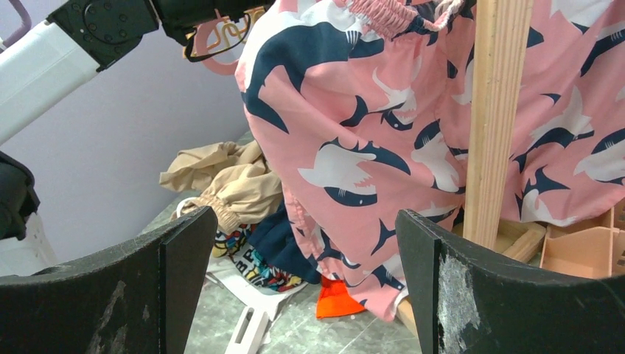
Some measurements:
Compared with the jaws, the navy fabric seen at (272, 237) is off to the left.
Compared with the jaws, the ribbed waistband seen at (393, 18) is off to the right.
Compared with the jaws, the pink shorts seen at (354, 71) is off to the right.
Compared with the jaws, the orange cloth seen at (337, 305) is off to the right.
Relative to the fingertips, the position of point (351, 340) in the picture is lower.
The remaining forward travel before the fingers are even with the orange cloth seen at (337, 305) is 8.7 centimetres.
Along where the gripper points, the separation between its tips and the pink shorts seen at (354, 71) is 13.9 centimetres.
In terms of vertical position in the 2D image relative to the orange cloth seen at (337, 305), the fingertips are further up.
